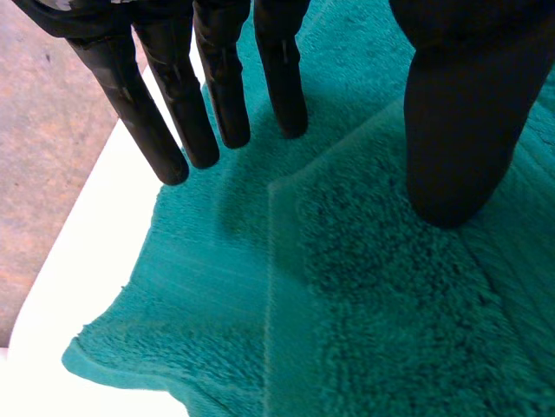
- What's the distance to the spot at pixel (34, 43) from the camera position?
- Approx. 39.5 cm.
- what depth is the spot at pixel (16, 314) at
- Approx. 44.5 cm.
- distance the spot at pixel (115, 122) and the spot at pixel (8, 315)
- Approx. 28.9 cm.
